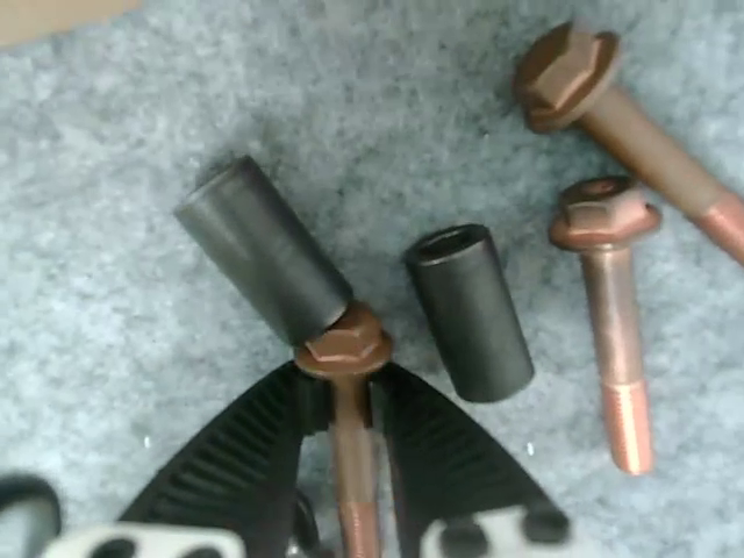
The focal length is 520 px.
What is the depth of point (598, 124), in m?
0.098
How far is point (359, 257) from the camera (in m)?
0.114
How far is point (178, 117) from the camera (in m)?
0.103
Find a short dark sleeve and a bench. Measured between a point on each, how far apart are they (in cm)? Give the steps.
Short dark sleeve: pixel (467, 313), depth ≈ 10.3 cm
Bench: pixel (279, 81), depth ≈ 10.2 cm
Gap in the image plane ≈ 5.8 cm
Depth gap = 10.3 - 10.2 = 0.1 cm
Distance = sqrt(gap in the image plane^2 + depth gap^2) = sqrt(5.8^2 + 0.1^2) = 5.8 cm
